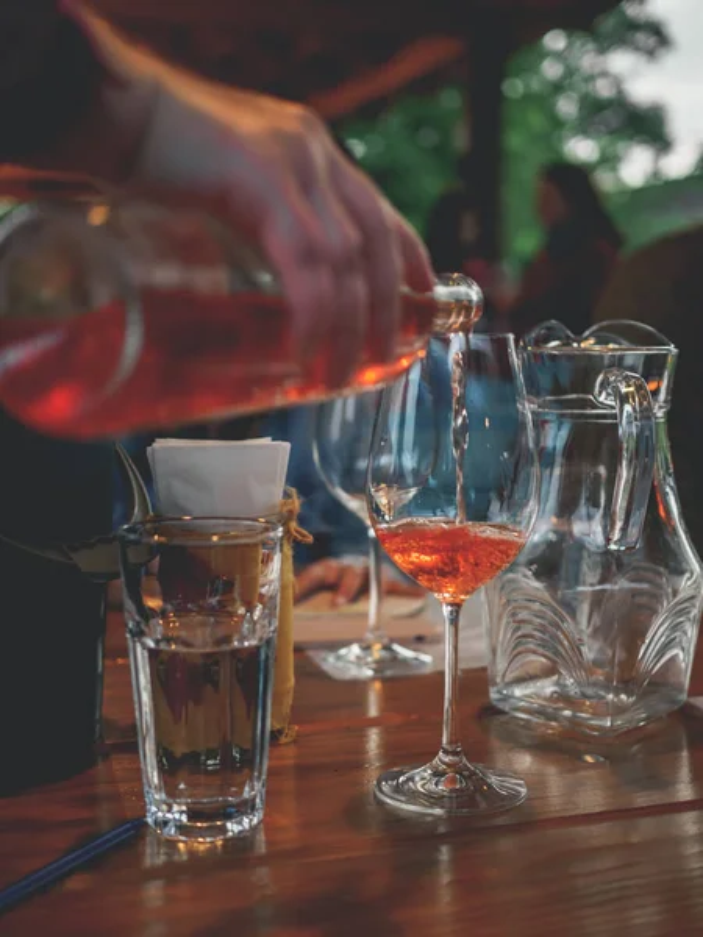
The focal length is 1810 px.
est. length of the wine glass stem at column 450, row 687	0.081 metres.
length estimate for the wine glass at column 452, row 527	0.236 metres.
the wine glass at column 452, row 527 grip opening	0.079 metres.
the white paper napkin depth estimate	0.894 metres.
